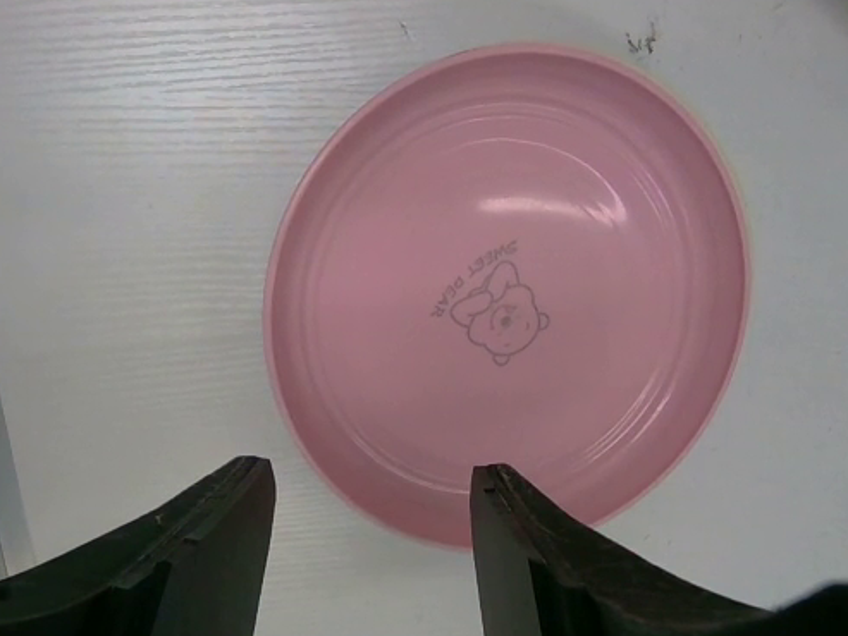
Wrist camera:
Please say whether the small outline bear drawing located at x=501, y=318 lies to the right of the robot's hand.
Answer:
Yep.
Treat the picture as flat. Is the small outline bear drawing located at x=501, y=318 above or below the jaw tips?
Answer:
Above.
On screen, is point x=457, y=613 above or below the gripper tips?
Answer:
Below.
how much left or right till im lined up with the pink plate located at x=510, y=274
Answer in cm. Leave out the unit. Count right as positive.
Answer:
5.2
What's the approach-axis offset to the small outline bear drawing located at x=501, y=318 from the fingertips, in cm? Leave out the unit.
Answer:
12.3
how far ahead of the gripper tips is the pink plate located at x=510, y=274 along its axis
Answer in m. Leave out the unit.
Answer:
0.134
